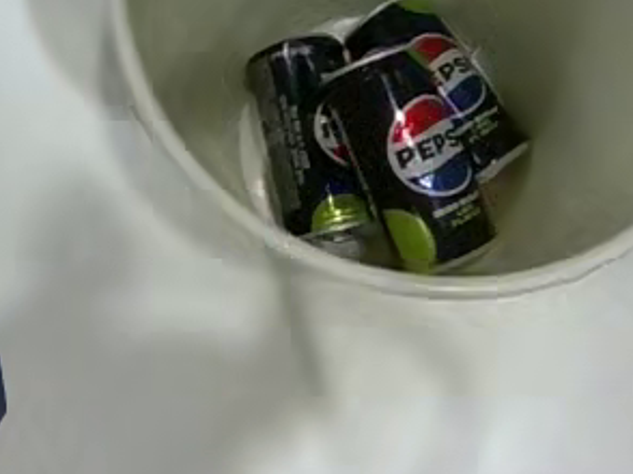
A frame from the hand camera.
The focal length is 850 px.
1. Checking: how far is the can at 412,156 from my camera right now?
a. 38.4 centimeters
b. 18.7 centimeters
a
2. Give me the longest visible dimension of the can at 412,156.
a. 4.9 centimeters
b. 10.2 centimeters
b
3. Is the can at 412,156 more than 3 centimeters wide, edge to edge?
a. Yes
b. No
a
